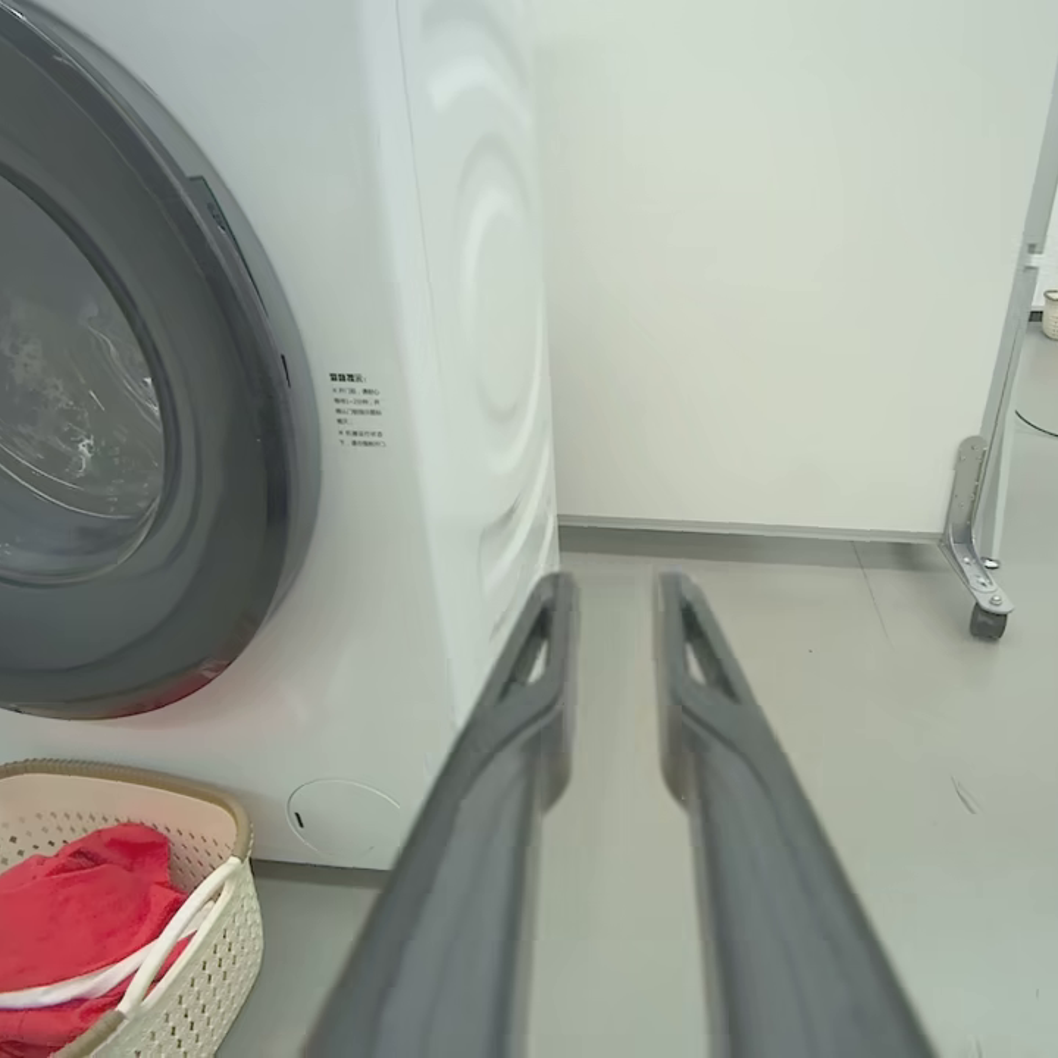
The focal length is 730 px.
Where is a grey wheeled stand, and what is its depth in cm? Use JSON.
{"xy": [970, 465], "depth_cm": 98.6}
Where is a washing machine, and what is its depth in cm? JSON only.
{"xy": [100, 362], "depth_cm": 46.7}
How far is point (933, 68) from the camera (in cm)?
80.5
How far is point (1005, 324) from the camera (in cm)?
90.2
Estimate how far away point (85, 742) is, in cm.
57.7
